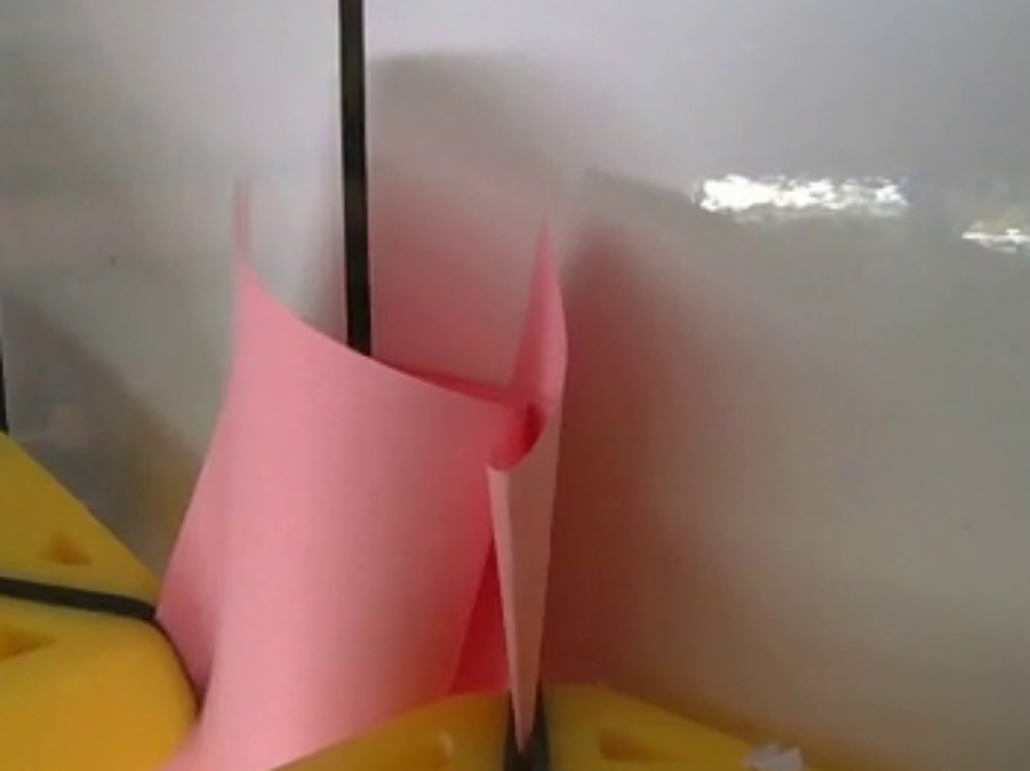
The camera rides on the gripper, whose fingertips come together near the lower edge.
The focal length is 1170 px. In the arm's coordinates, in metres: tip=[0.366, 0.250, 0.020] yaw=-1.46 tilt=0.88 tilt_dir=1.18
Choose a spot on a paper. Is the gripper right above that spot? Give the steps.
Paper: at (357, 575)
Going straight down, the gripper lands at: (591, 722)
Offset right in the image ≈ -0.014 m
Offset up in the image ≈ 0.013 m
Image right, in the arm's axes = (cos(yaw), sin(yaw)) = (cos(-1.46), sin(-1.46)) = (0.111, -0.994)
Image up, in the arm's axes = (-sin(yaw), cos(yaw)) = (0.994, 0.111)
Move = offset right × image right + offset up × image up = -0.014 × (0.111, -0.994) + 0.013 × (0.994, 0.111) = (0.011, 0.015) m
New position = tip + move = (0.366, 0.250) + (0.011, 0.015) = (0.377, 0.265) m
Distance to move = √(0.011² + 0.015²) = 0.019 m
Lined up (within 0.02 m)? 0.019 < 0.02, so yes
